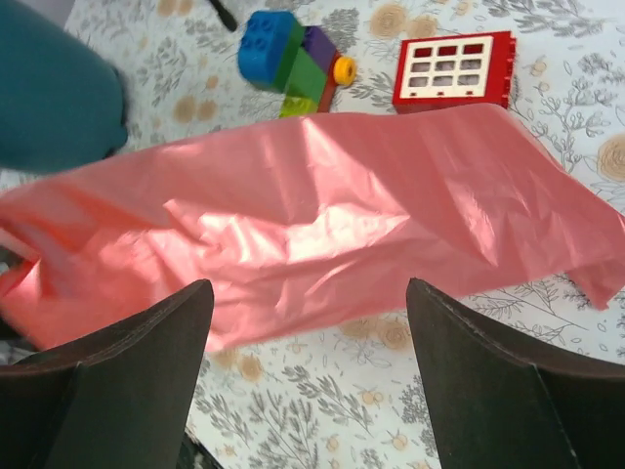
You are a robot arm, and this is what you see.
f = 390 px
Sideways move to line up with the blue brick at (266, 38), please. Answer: Left by 1.5 inches
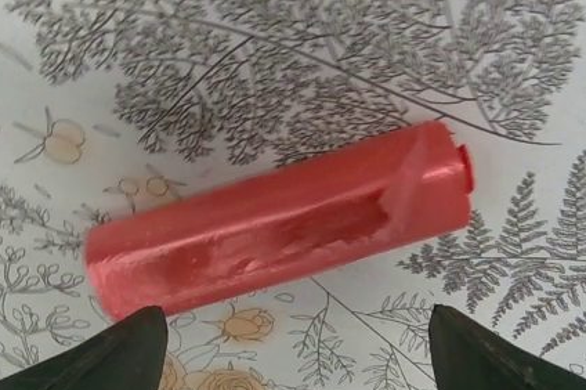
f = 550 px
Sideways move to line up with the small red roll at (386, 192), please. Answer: Right by 1.0 inches
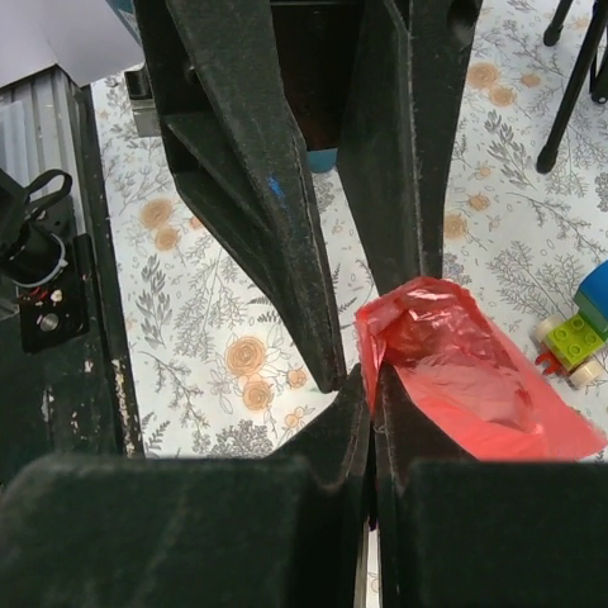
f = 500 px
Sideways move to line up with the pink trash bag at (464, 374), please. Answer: Right by 1.0 inches
